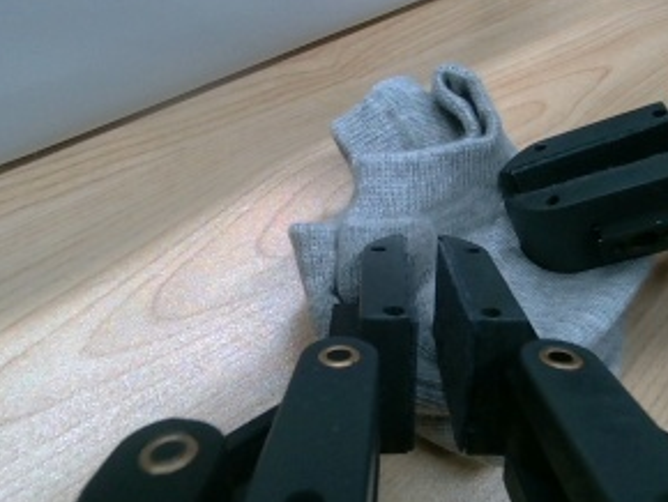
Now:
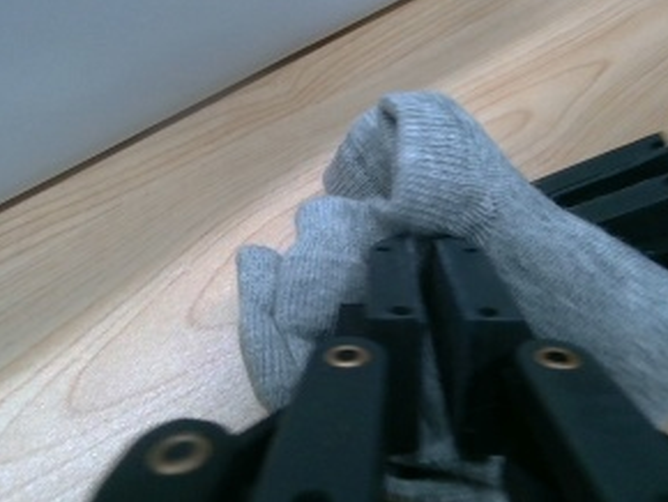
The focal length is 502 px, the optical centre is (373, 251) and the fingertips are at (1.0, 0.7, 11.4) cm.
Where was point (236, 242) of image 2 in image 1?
[295, 189]
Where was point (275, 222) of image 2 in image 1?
[329, 173]
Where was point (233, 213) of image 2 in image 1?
[291, 162]
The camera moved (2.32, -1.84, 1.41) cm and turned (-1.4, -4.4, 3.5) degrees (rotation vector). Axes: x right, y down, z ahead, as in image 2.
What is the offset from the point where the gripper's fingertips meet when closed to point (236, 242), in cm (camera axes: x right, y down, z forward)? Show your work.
Same point in image 1: (295, 189)
Lens distortion: small
Without the rotation = (295, 189) rotated by (1.4, 4.4, -3.5) degrees = (330, 181)
Shift in x = 330 - 236 = 94 px
Pixels from centre = 330 - 373 = -43 px
Depth = (focal length * move right - pixels from centre * move ahead) / shift = (502 * 2.32 - (-43) * 1.41) / 94 = (1164.64 - (-60.63)) / 94 = 1225.27 / 94 = 13.0 cm
Right of the camera = (x - centre x) * depth / focal length = (236 - 373) * 13.0 / 502 = -3.5 cm
Down from the camera = (y - centre y) * depth / focal length = (242 - 251) * 13.0 / 502 = -0.2 cm
Offset = (right, down, depth) - fingertips = (-3.5, -0.2, 13.0) - (1.0, 0.7, 11.4) = (-4.5, -0.9, 1.6) cm
Would closing now pinch that exact spot? no
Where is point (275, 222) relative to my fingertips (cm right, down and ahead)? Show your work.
Same point in image 1: (329, 173)
Lens distortion: small
Without the rotation = (329, 173) rotated by (1.4, 4.4, -3.5) degrees = (362, 162)
Shift in x = 362 - 275 = 87 px
Pixels from centre = 362 - 373 = -11 px
Depth = (focal length * move right - pixels from centre * move ahead) / shift = (502 * 2.32 - (-11) * 1.41) / 87 = (1164.64 - (-15.51)) / 87 = 1180.15 / 87 = 13.6 cm
Right of the camera = (x - centre x) * depth / focal length = (275 - 373) * 13.6 / 502 = -2.7 cm
Down from the camera = (y - centre y) * depth / focal length = (222 - 251) * 13.6 / 502 = -0.8 cm
Offset = (right, down, depth) - fingertips = (-2.7, -0.8, 13.6) - (1.0, 0.7, 11.4) = (-3.7, -1.5, 2.2) cm
Would closing now pinch that exact spot? no
